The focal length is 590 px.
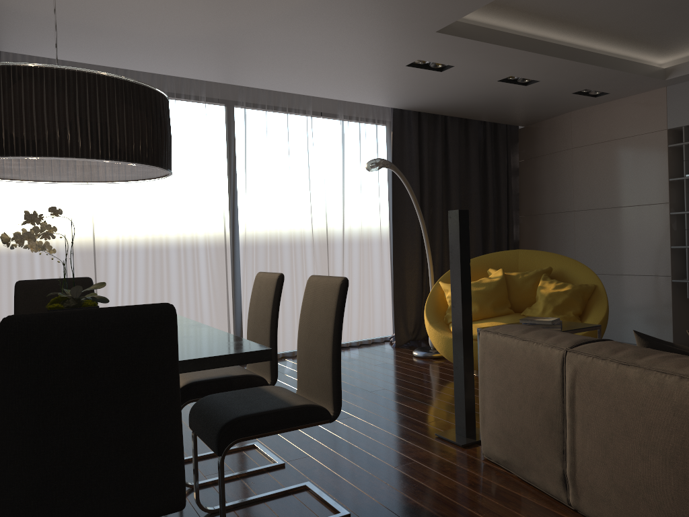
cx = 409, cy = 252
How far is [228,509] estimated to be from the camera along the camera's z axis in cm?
249

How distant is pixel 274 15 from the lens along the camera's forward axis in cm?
359

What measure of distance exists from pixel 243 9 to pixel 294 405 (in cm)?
242

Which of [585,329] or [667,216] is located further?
[667,216]

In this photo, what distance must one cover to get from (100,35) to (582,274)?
404 centimetres

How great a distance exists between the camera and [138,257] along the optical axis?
5039 mm

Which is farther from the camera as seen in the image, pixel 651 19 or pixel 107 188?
pixel 107 188

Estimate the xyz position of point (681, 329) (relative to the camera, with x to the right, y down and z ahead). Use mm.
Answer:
(2634, 744, 5727)

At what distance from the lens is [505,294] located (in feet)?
16.5

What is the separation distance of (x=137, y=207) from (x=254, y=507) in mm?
3375

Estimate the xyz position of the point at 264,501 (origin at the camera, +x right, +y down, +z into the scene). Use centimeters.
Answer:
(-63, 107, 255)

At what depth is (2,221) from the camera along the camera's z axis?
4.43 meters

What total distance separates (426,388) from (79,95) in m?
3.15

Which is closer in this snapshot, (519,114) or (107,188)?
(107,188)

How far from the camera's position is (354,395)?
431 cm

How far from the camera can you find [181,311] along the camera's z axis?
5.20 metres

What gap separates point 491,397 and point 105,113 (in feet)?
6.54

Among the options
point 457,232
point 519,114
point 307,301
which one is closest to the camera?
point 307,301

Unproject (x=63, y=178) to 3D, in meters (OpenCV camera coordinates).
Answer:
(-1.49, -0.32, 2.54)

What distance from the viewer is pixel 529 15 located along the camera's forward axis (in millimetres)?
4223

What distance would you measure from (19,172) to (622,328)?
544 centimetres

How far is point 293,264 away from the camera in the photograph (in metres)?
5.89

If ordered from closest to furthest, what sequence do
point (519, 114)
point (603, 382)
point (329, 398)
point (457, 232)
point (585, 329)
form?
point (603, 382) → point (329, 398) → point (457, 232) → point (585, 329) → point (519, 114)
